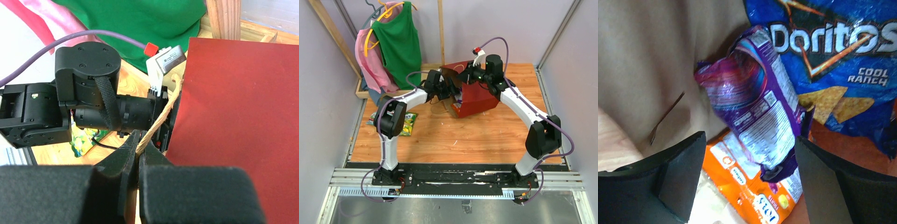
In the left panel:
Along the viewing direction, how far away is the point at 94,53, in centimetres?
20.0

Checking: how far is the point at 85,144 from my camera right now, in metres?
0.499

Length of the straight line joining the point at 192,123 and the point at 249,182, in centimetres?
13.8

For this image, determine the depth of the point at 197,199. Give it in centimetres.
2.9

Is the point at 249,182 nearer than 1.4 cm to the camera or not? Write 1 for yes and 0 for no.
0

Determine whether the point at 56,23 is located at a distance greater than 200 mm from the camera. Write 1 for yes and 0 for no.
1

